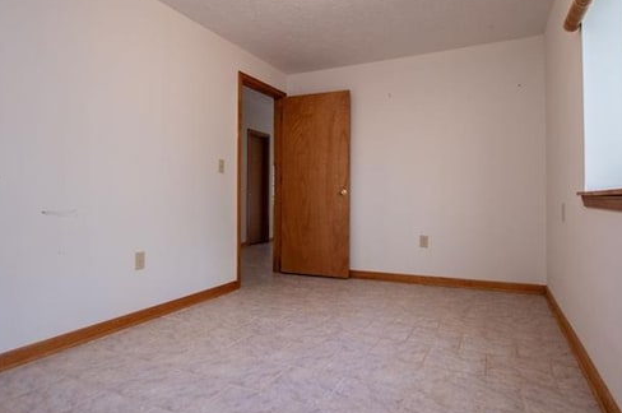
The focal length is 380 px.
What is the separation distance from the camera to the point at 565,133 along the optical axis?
2.36 metres

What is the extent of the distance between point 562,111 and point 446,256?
161 centimetres

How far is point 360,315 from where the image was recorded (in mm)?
2699

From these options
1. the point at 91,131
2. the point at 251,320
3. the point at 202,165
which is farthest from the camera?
the point at 202,165

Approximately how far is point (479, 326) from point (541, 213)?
55.1 inches

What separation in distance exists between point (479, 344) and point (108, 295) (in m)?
2.18

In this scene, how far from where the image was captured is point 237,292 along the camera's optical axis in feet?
10.9

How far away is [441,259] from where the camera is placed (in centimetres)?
361

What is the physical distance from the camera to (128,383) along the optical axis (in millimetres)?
1689

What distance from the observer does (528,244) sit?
3331 mm

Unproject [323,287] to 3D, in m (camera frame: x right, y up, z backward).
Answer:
(0.11, -0.74, -3.54)

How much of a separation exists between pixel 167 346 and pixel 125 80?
1.63 m

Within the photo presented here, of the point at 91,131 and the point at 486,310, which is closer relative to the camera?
the point at 91,131

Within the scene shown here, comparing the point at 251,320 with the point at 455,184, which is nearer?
the point at 251,320

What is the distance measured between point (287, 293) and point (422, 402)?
1842 mm

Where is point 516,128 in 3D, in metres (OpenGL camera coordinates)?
(1.79, 0.69, -3.33)

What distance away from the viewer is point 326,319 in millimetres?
2607

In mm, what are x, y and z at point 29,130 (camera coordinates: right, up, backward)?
(-1420, 384, -1873)

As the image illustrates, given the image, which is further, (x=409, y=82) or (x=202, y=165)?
(x=409, y=82)

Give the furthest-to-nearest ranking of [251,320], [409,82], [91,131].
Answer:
[409,82]
[251,320]
[91,131]

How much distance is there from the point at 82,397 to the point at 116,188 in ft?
3.96

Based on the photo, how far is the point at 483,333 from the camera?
7.72 ft

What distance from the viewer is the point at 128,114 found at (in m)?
2.38
